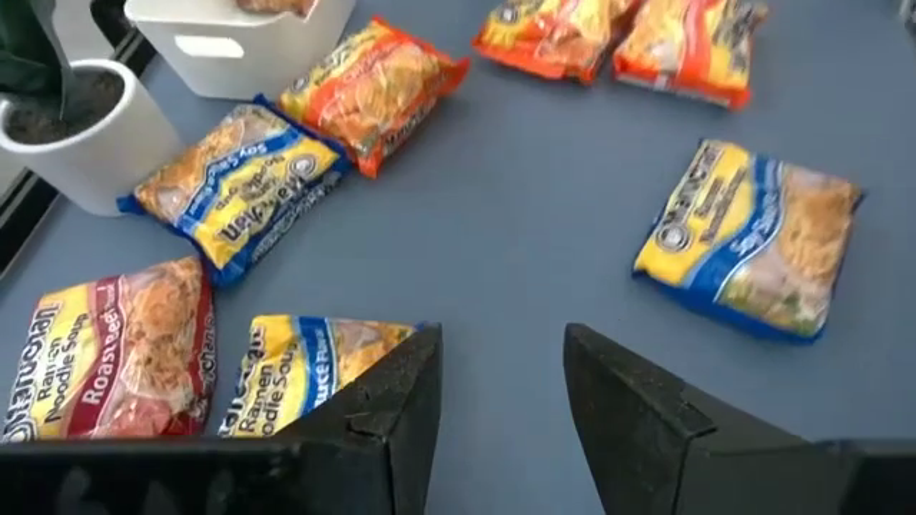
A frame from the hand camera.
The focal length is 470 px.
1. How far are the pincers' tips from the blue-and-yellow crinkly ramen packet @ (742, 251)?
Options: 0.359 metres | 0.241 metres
0.241 metres
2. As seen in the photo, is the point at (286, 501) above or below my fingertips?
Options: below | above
below
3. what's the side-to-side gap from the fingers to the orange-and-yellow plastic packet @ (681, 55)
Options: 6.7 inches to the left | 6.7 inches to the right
6.7 inches to the right
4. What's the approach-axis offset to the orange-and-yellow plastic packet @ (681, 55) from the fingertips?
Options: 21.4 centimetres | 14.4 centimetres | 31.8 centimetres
31.8 centimetres
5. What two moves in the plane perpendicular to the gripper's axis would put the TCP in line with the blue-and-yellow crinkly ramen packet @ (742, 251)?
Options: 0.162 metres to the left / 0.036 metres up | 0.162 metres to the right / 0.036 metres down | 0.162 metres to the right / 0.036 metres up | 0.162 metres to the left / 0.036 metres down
0.162 metres to the right / 0.036 metres down
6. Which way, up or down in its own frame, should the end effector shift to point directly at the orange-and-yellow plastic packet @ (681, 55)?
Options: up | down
up
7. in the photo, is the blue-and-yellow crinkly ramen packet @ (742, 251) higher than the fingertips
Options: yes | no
yes
